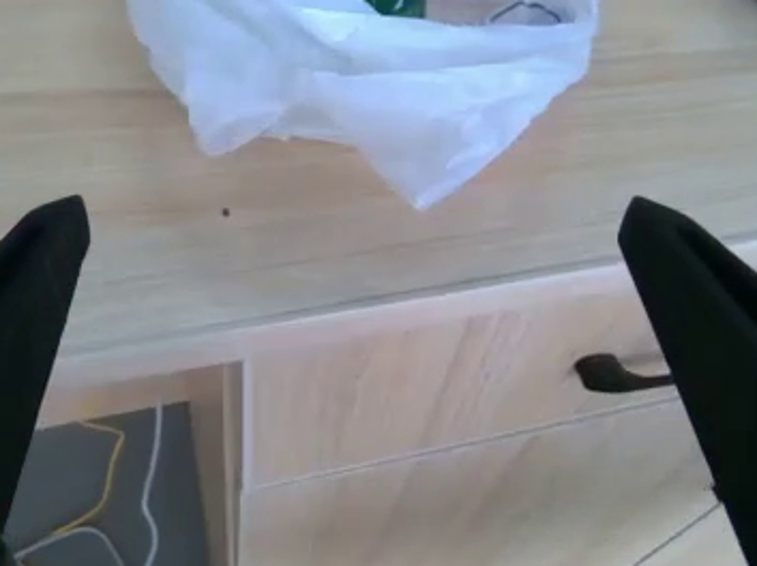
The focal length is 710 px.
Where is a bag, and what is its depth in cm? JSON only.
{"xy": [281, 61], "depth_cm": 23.4}
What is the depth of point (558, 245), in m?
0.281
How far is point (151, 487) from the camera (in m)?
1.118
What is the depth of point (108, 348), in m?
0.237
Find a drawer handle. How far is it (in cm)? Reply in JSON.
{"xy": [601, 371], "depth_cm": 33.9}
